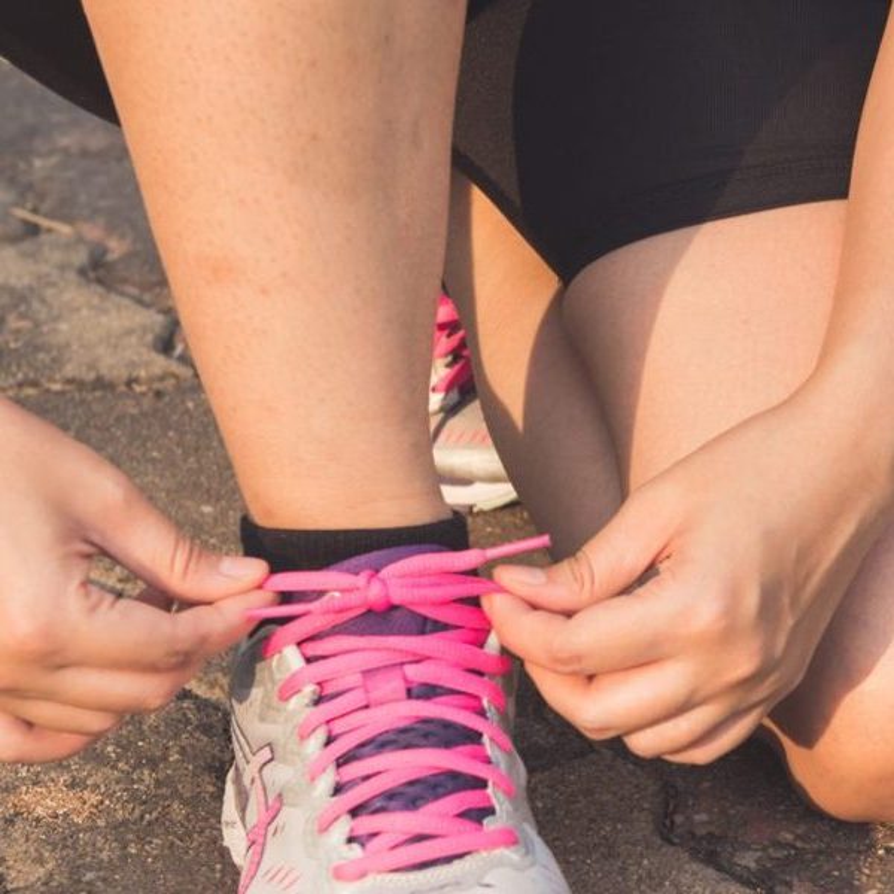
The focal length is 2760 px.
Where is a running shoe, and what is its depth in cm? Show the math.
Location: (382, 738)
Edge pixels: (370, 553), (391, 893)
Apparent size = √((391 - 370)² + (893 - 553)²) = 341 px
Real size ≈ 12.6 cm
Depth = focal length × real size / apparent size = 2760 × 12.6 / 341 = 102.0 cm
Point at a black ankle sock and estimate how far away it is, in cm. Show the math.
Location: (344, 543)
Edge pixels: (243, 549), (467, 534)
Apparent size = √((467 - 243)² + (549 - 534)²) = 225 px
Real size ≈ 8.4 cm
Depth = focal length × real size / apparent size = 2760 × 8.4 / 225 = 103.0 cm
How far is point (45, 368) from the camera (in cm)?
153.4
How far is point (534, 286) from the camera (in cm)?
128.3
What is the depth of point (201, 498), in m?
1.393
